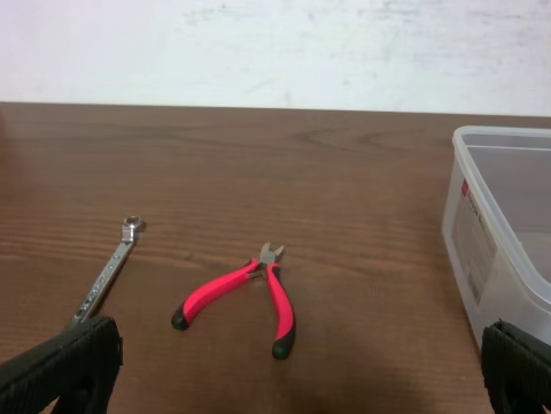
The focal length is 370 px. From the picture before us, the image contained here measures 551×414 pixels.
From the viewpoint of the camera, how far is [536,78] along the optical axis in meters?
0.494

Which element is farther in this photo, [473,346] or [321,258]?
[321,258]

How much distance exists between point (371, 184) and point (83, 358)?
0.365 meters

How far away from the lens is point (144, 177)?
438 millimetres

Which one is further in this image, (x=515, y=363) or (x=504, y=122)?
(x=504, y=122)

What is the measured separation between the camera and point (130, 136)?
1.720ft

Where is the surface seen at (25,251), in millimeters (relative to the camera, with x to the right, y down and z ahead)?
(-220, 39, 344)

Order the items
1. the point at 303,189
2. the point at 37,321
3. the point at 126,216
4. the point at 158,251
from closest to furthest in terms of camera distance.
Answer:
1. the point at 37,321
2. the point at 158,251
3. the point at 126,216
4. the point at 303,189

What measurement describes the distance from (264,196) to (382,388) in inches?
8.95

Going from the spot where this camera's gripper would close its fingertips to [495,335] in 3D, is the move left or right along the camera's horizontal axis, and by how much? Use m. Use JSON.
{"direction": "right", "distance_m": 0.047}

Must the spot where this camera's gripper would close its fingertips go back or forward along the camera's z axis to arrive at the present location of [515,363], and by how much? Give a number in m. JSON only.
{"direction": "back", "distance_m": 0.019}

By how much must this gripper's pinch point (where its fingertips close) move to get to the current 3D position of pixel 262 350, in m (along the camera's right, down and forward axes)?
(-0.015, 0.063, 0.158)

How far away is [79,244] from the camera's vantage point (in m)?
0.350

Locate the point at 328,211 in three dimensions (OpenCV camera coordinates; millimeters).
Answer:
(55, 4, 376)

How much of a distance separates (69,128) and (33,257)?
0.276m

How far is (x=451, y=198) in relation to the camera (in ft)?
0.984

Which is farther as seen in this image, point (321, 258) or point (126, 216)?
point (126, 216)

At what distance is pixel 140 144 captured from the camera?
50.4cm

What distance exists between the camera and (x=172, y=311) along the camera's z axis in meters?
0.284

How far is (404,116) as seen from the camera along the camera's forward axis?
1.824 feet

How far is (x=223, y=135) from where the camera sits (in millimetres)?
520

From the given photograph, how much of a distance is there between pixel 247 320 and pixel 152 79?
446 mm

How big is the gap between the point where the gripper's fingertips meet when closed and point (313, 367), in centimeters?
16.3

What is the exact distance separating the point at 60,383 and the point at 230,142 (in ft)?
1.457

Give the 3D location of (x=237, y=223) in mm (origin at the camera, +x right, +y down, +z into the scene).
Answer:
(-36, 16, 364)

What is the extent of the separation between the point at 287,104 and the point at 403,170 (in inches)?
8.86

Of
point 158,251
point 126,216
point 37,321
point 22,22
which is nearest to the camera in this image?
point 37,321
